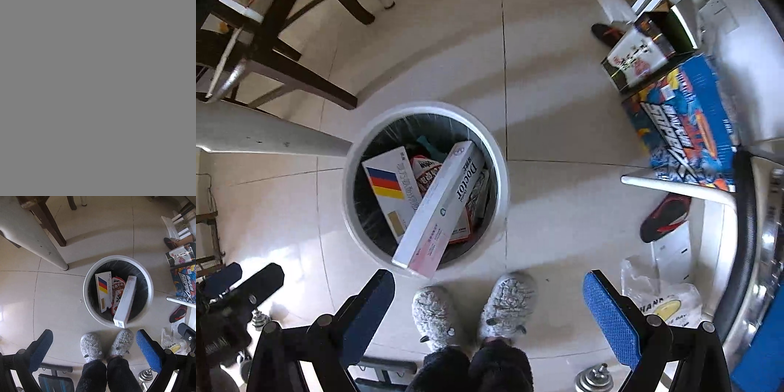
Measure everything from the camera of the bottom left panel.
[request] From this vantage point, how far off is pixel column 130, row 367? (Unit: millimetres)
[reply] I'd say 614 millimetres.
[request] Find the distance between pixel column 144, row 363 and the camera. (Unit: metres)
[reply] Maybe 0.623 metres.
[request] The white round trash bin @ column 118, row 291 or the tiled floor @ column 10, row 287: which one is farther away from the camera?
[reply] The tiled floor is further.
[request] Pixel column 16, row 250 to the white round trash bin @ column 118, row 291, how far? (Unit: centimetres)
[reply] I get 81.1 centimetres.
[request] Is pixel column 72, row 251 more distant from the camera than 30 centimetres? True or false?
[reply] true
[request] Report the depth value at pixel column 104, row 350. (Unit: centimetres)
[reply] That's 59.7 centimetres.
